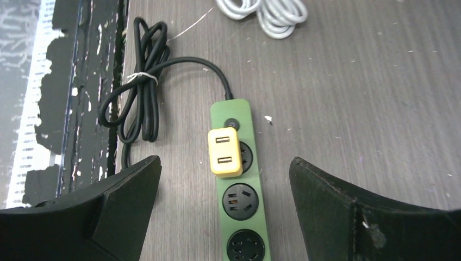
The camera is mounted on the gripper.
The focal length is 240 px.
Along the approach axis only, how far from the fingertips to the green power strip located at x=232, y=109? The green power strip located at x=232, y=109: 10.7 centimetres.
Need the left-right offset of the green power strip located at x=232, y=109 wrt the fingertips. 0.9 centimetres to the right.
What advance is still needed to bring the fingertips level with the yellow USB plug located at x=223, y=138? Roughly 4.7 centimetres ahead of the tips.
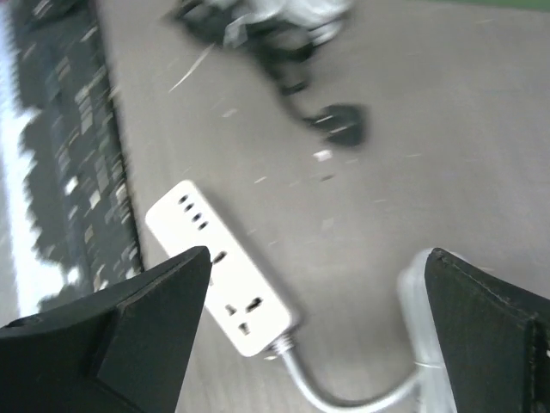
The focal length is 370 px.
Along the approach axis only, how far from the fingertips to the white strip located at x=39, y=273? The white strip located at x=39, y=273: 10.3 centimetres.
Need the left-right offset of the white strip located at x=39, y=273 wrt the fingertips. 27.3 centimetres to the left.
